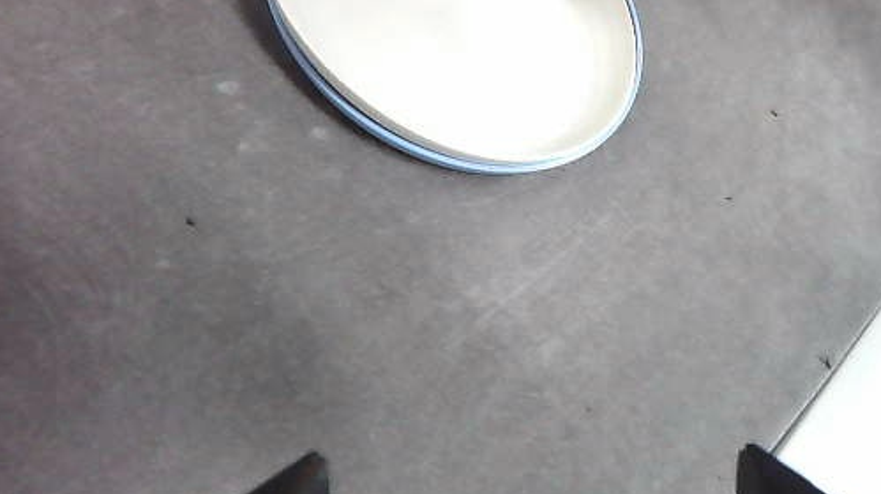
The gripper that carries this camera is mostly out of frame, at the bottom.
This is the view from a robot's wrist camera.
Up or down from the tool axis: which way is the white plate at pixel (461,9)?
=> The gripper should go up.
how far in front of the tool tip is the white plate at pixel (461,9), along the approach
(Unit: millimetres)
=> Roughly 350 mm.
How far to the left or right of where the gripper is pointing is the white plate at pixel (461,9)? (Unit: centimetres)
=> 4.1 cm to the left, roughly.
